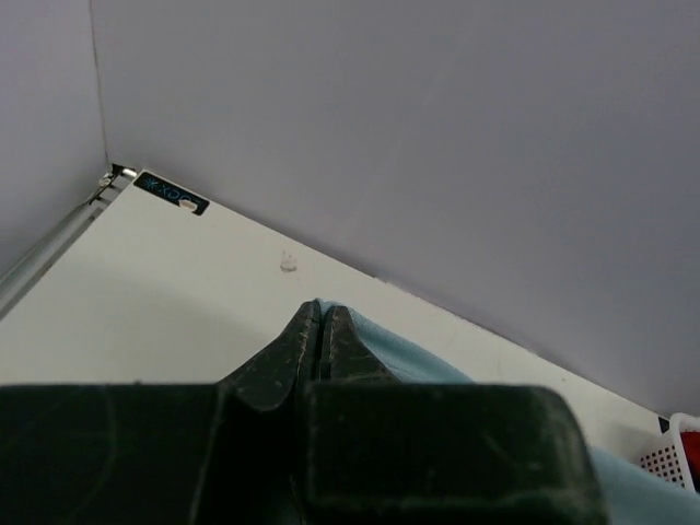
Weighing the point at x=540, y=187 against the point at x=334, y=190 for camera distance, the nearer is the point at x=540, y=187.
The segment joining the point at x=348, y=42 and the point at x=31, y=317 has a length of 47.3 cm.
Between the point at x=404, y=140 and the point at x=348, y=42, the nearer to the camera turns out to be the point at x=348, y=42.
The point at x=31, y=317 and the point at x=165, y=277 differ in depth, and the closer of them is the point at x=31, y=317.
